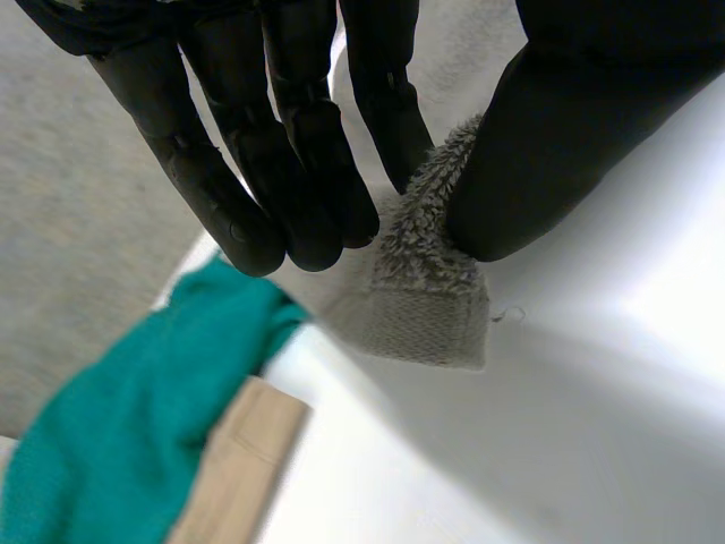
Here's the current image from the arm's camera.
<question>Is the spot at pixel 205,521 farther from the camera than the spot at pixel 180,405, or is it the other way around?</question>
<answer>spot at pixel 180,405</answer>
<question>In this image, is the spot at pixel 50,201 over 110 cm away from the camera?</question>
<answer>no</answer>
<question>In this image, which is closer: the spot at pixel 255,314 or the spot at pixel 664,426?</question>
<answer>spot at pixel 664,426</answer>
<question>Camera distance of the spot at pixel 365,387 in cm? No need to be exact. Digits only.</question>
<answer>25</answer>
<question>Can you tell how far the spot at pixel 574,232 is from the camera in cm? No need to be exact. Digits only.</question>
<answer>23</answer>
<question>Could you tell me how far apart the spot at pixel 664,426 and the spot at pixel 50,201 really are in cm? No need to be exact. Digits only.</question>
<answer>67</answer>
